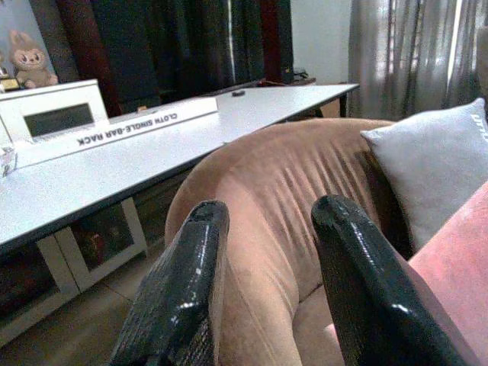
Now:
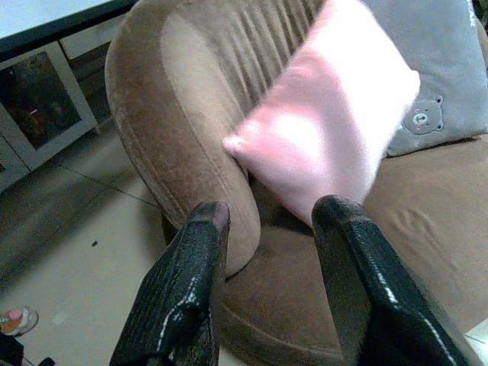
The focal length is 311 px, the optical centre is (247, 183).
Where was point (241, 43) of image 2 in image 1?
[284, 194]
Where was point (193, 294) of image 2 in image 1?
on the gripper
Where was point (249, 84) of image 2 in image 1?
[292, 230]
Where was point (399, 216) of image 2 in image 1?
out of view
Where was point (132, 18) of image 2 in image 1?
[192, 179]
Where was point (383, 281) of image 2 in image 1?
on the gripper
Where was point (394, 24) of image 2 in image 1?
[426, 177]
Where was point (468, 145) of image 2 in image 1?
out of view
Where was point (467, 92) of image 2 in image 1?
out of view
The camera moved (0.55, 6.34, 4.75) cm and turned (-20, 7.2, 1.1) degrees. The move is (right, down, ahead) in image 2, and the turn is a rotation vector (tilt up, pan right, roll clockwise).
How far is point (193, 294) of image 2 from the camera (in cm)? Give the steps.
Same point in image 1: it moves with the camera, so can't triangulate
Estimated depth ≈ 5.8 cm
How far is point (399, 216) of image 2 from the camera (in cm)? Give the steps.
Same point in image 1: out of view, so can't triangulate
Estimated depth ≈ 54.4 cm
